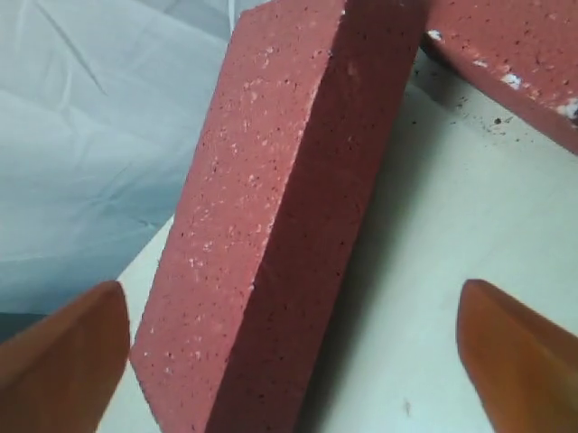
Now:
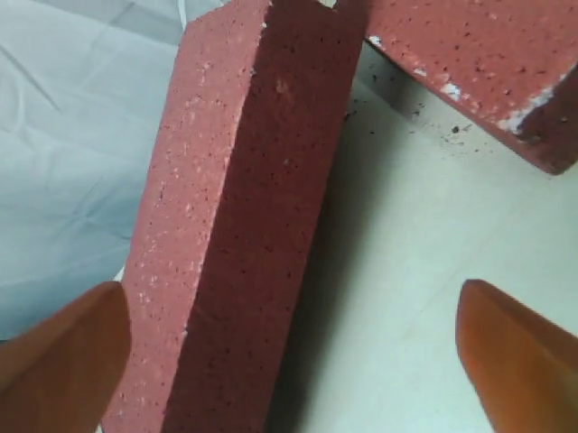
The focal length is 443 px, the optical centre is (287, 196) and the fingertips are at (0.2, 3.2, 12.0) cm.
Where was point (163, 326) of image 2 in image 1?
[224, 284]
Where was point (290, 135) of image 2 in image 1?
[355, 114]
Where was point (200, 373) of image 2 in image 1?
[260, 325]
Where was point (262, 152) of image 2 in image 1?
[330, 128]
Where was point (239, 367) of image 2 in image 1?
[294, 323]
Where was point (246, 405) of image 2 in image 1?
[296, 360]
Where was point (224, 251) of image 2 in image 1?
[291, 215]
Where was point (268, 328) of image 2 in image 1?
[320, 290]
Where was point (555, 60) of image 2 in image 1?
out of view
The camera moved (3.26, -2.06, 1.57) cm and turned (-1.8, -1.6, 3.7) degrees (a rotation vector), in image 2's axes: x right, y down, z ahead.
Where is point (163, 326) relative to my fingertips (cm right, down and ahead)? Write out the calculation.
Match in image 1: (224, 284)
Lens distortion: small
With the camera's turn undone = (224, 284) rotated by (1.8, 1.6, -3.7) degrees = (242, 273)
Shift in x = 242 - 163 = 79 px
Pixels from centre = 242 - 287 = -45 px
Depth = (focal length * move right - pixels from centre * move ahead) / shift = (443 * 3.26 - (-45) * 1.57) / 79 = (1444.18 - (-70.65)) / 79 = 1514.83 / 79 = 19.2 cm
Right of the camera = (x - centre x) * depth / focal length = (163 - 287) * 19.2 / 443 = -5.4 cm
Down from the camera = (y - centre y) * depth / focal length = (326 - 196) * 19.2 / 443 = 5.6 cm
From the fingertips = (right, down, depth) - fingertips = (-5.4, 5.6, 19.2) - (0.2, 3.2, 12.0) = (-5.6, 2.4, 7.2) cm
If I closed now, would that point be between the fingertips? no
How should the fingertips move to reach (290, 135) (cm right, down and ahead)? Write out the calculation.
Match in image 1: (355, 114)
Lens distortion: small
With the camera's turn undone = (355, 114) rotated by (1.8, 1.6, -3.7) degrees = (362, 94)
Shift in x = 362 - 290 = 72 px
Pixels from centre = 362 - 287 = 75 px
Depth = (focal length * move right - pixels from centre * move ahead) / shift = (443 * 3.26 - 75 * 1.57) / 72 = (1444.18 - 117.75) / 72 = 1326.43 / 72 = 18.4 cm
Right of the camera = (x - centre x) * depth / focal length = (290 - 287) * 18.4 / 443 = 0.1 cm
Down from the camera = (y - centre y) * depth / focal length = (135 - 196) * 18.4 / 443 = -2.5 cm
From the fingertips = (right, down, depth) - fingertips = (0.1, -2.5, 18.4) - (0.2, 3.2, 12.0) = (-0.1, -5.7, 6.4) cm
If I closed now, would that point be between the fingertips? no
